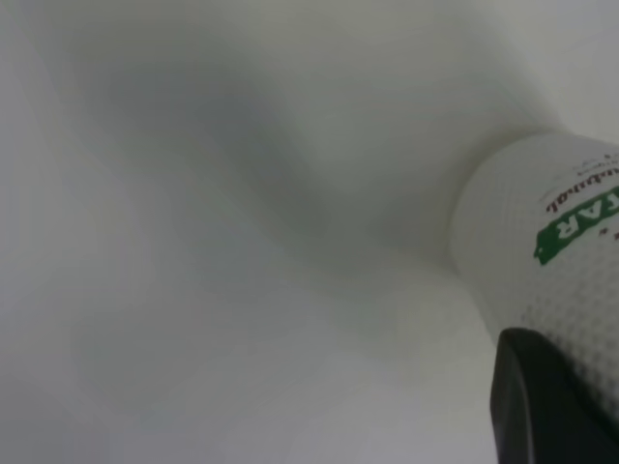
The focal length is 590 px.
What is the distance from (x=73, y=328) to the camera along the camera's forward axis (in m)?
0.203

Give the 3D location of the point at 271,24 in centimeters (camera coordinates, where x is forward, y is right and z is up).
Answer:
(19.3, -1.4, 7.0)

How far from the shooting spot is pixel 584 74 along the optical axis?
213 millimetres

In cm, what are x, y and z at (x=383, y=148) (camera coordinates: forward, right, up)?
(20.7, 2.4, 3.2)

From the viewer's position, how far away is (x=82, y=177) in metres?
0.193

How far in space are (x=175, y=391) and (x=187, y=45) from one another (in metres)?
0.119

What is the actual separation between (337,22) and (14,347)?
0.153 meters

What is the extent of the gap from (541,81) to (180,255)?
14.0 cm

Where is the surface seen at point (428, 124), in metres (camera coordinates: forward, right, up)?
(0.208, 0.039, 0.040)

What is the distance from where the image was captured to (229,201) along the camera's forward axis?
0.665 feet

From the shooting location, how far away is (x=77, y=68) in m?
0.187

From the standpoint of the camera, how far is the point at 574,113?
0.216 metres

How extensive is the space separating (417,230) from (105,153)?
110 mm

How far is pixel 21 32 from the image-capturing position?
18.2 centimetres

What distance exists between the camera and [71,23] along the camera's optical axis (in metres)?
0.184

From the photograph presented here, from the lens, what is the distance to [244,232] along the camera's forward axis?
206 mm

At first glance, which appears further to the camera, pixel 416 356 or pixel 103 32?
pixel 416 356

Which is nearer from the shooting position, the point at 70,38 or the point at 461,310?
the point at 70,38

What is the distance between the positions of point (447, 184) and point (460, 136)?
1.7 cm

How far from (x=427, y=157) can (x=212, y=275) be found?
0.285 feet
